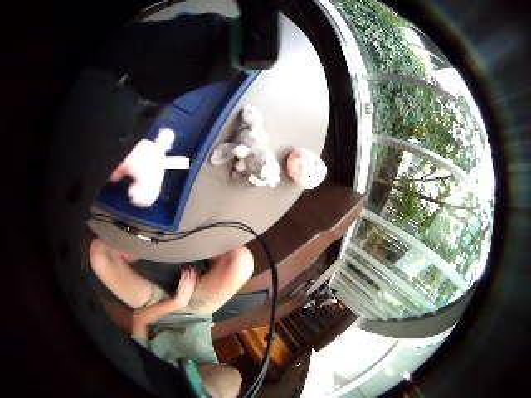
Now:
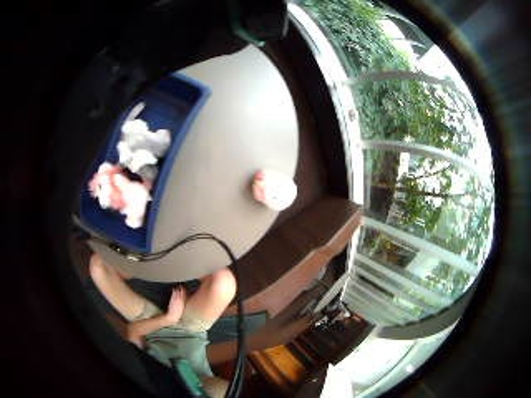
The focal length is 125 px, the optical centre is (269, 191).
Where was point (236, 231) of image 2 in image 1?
[263, 205]
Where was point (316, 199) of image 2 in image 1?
[321, 185]
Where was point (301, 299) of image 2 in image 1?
[294, 281]
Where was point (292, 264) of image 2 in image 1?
[298, 244]
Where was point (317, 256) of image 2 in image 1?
[319, 240]
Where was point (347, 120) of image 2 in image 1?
[363, 112]
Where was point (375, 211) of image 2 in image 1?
[373, 204]
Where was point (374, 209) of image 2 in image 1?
[371, 202]
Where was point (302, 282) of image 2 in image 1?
[301, 265]
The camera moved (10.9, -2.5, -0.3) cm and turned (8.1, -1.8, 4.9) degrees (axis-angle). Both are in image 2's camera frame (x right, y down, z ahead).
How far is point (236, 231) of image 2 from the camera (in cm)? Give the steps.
Same point in image 1: (263, 205)
Lens distortion: small
With the camera's turn undone = (263, 205) rotated by (-8.1, 1.8, -4.9) degrees = (269, 224)
Shift in x = 269 - 236 = 33 px
Pixels from centre = 269 - 269 = 0 px
Depth = (focal length * move right - pixels from centre * move ahead) / shift = (125 * 10.9 - 0 * (-0.3)) / 33 = (1362.5 - 0) / 33 = 1362.5 / 33 = 41.3 cm
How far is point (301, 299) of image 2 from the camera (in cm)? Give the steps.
Same point in image 1: (294, 281)
Lens distortion: too large to triangulate
Depth ~ 206.1 cm
